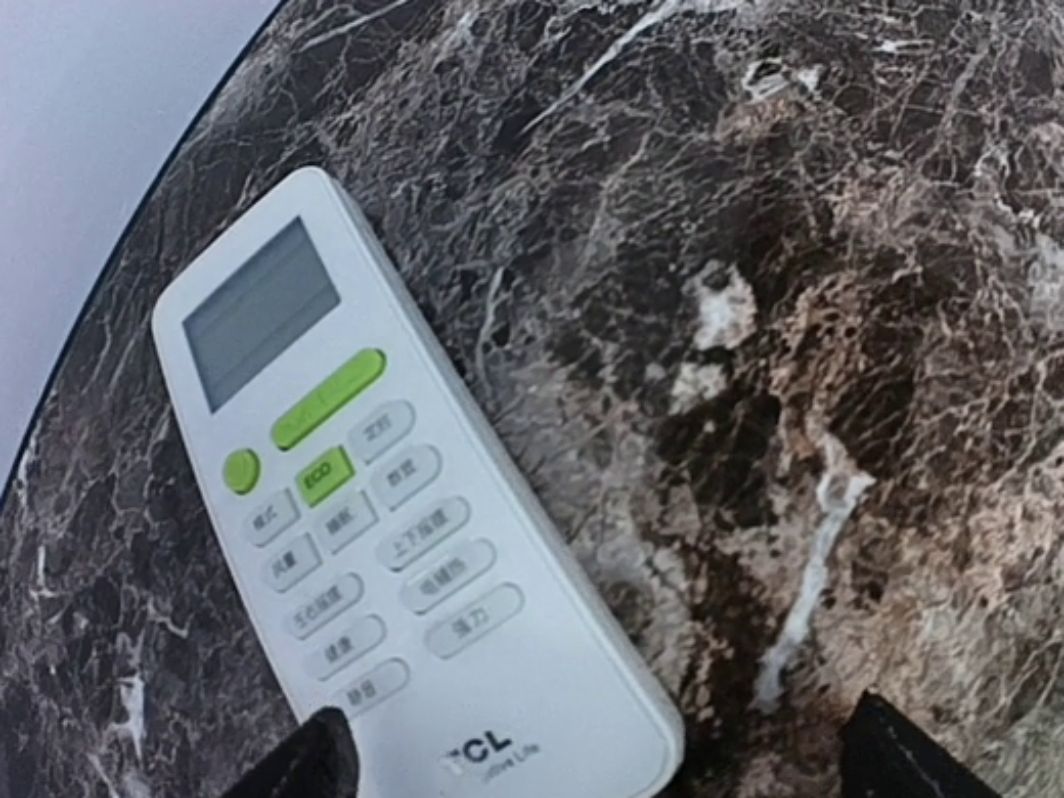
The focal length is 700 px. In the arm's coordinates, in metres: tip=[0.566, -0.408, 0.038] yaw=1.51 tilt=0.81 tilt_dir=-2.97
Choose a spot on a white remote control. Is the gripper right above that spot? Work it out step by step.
White remote control: at (414, 594)
Going straight down, the gripper lands at: (603, 745)
Error right in the image ~ -0.028 m
Error up in the image ~ 0.023 m
Image right, in the arm's axes = (cos(yaw), sin(yaw)) = (cos(1.51), sin(1.51)) = (0.061, 0.998)
Image up, in the arm's axes = (-sin(yaw), cos(yaw)) = (-0.998, 0.061)
Move = error right * image right + error up * image up = -0.028 * (0.061, 0.998) + 0.023 * (-0.998, 0.061) = (-0.025, -0.027) m
Goal = tip + move = (0.566, -0.408) + (-0.025, -0.027) = (0.541, -0.435) m
Distance to move = sqrt((-0.025)**2 + (-0.027)**2) = 0.037 m
Lined up (within 0.02 m)? 0.037 >= 0.02, so no
